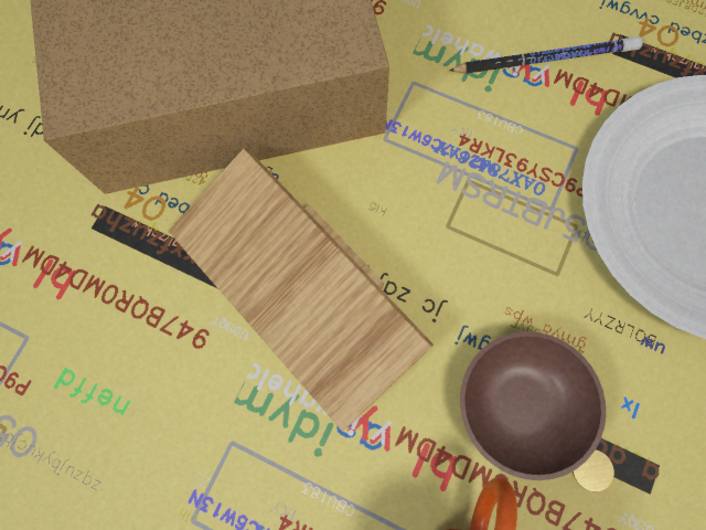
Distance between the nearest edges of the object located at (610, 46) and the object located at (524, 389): 197 millimeters
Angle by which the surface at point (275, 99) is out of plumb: 0°
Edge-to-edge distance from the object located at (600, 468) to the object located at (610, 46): 271 millimeters
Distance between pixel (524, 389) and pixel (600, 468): 65 millimeters
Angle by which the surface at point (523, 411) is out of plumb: 90°
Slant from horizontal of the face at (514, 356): 46°
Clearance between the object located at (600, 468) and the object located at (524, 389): 13 millimeters
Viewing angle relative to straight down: 15°
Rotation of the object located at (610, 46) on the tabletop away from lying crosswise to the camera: 8°
